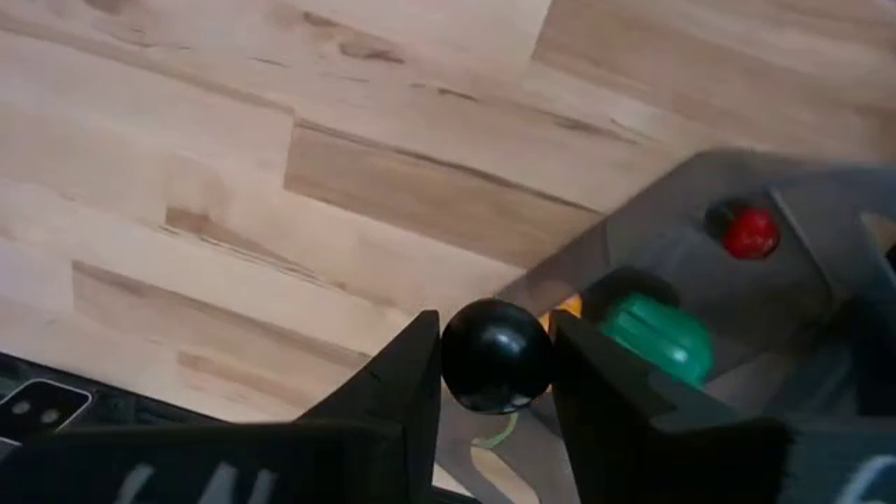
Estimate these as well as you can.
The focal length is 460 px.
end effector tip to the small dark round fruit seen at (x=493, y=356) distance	0.7 inches
